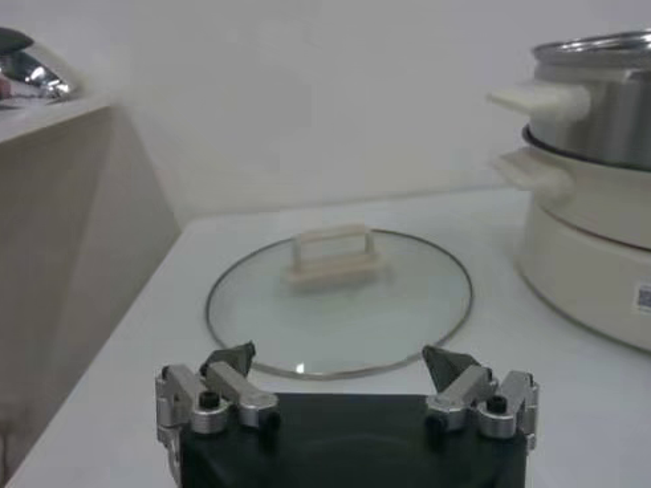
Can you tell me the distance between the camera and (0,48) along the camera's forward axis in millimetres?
534

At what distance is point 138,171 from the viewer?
67.9 centimetres

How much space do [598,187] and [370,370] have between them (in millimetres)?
219

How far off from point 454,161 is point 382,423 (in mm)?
590

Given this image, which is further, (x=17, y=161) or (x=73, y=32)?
(x=17, y=161)

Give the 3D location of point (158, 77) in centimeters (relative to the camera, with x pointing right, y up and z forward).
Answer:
(-23.9, 23.8, 62.0)

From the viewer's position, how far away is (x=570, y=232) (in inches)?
13.92

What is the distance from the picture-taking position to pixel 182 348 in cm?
40.4

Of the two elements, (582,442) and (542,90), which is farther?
(542,90)

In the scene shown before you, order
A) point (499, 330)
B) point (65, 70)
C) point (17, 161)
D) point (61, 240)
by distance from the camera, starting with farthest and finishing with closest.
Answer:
point (61, 240)
point (17, 161)
point (65, 70)
point (499, 330)

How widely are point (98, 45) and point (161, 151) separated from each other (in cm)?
16.2

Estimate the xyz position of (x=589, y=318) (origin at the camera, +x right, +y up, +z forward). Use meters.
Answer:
(0.216, -0.061, 0.356)

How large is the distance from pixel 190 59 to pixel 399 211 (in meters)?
0.367

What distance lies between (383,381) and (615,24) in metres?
0.586

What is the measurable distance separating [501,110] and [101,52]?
578 millimetres

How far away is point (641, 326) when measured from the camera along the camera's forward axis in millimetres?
323

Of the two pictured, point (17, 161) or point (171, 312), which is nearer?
point (171, 312)

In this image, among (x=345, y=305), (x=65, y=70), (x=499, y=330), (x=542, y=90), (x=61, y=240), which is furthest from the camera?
(x=61, y=240)

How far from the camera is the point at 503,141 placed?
25.95 inches

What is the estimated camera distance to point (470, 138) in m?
0.657

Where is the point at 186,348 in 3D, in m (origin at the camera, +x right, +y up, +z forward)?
(-0.129, -0.096, 0.403)

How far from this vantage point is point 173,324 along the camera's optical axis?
43.8 cm

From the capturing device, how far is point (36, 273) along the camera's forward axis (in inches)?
29.50
